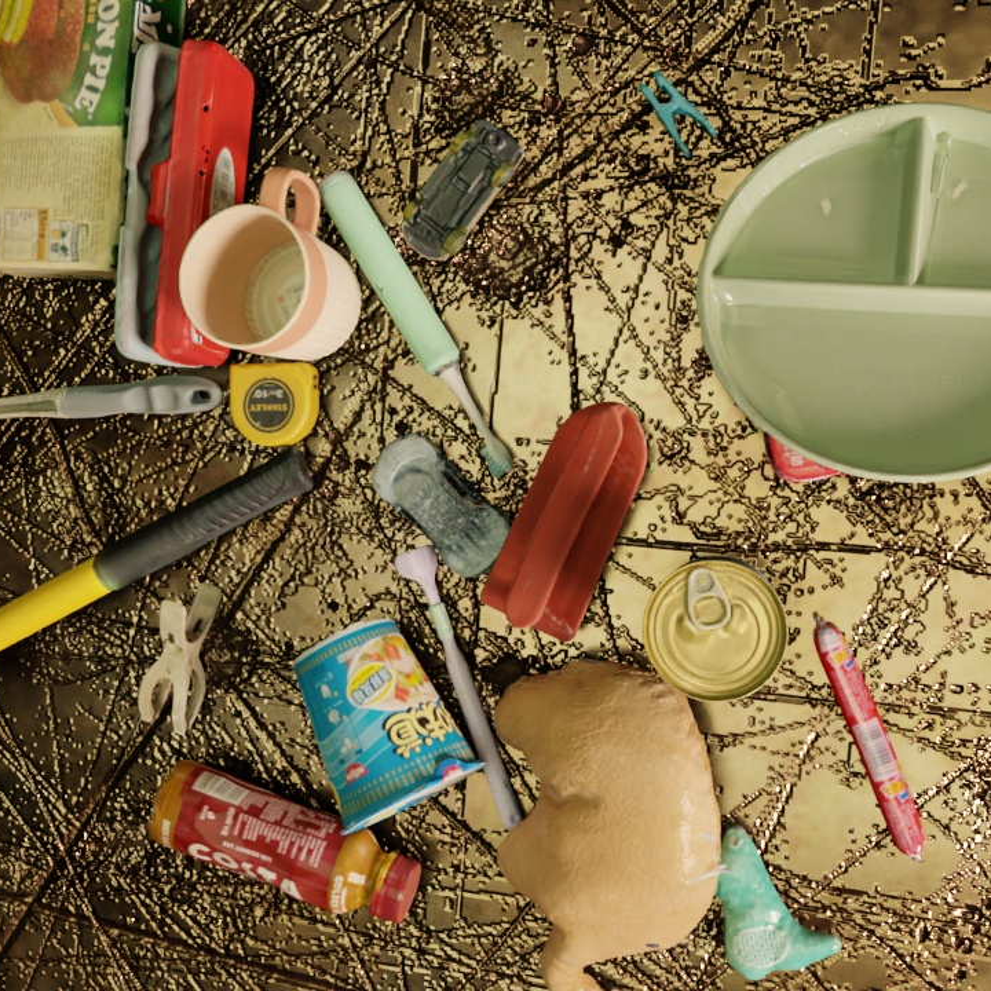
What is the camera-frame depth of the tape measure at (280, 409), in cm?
82.8
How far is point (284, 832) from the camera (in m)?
0.784
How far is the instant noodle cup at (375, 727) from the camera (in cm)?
78.3
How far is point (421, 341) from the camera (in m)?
0.791
